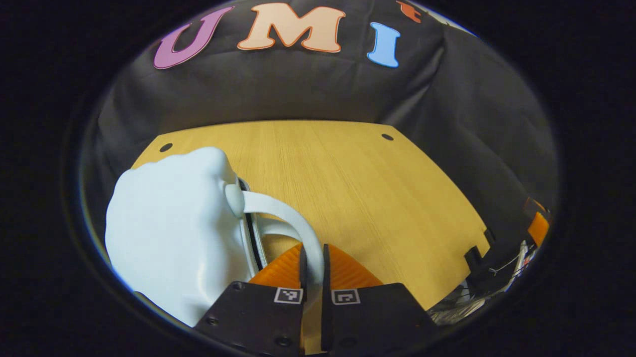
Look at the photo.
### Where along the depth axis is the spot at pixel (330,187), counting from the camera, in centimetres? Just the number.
37.2

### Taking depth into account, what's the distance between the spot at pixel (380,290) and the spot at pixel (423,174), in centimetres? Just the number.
55.4

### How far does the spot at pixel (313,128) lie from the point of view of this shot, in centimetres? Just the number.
60.2

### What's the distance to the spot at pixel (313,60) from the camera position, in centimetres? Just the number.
43.7

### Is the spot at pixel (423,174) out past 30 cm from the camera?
yes

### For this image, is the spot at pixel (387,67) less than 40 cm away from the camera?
no

